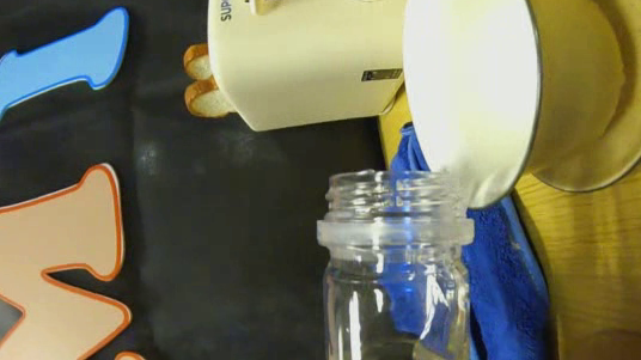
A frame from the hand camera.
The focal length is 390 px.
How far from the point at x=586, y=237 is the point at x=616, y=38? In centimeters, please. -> 10.3 centimeters
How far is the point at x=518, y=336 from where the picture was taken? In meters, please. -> 0.184 meters
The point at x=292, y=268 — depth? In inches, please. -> 16.8 inches
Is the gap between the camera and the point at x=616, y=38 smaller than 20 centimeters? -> Yes
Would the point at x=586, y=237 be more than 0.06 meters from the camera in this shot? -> Yes
